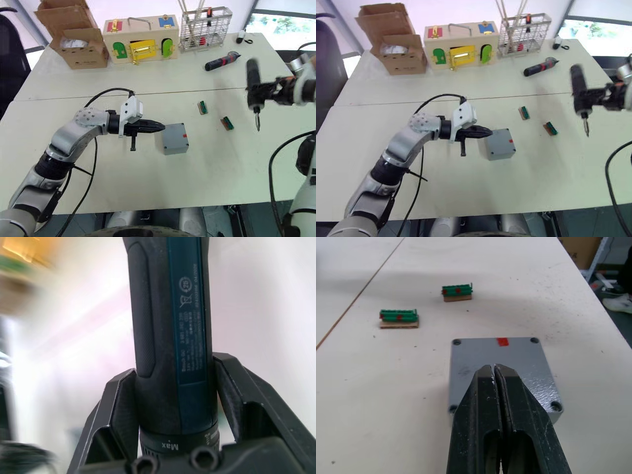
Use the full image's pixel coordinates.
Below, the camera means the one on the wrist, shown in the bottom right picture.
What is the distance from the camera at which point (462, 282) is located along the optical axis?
1.123 ft

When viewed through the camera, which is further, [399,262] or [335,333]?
[399,262]

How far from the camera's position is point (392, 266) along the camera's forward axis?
0.382m

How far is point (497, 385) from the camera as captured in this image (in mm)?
79

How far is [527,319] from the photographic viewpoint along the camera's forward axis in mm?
281

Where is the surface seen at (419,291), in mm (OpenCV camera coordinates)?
(-92, -104, 321)

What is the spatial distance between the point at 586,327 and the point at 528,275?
158 mm

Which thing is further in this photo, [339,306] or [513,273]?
[513,273]

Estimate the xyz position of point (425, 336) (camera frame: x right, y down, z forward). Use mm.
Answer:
(-64, -23, 252)

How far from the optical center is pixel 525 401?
0.216ft

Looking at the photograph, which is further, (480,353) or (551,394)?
(480,353)

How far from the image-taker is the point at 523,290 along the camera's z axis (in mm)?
333

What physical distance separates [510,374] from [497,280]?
0.309m

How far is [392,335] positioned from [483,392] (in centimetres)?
21.8

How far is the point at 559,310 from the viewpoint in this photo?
298 mm

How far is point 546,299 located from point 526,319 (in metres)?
0.067

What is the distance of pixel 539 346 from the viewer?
0.541ft
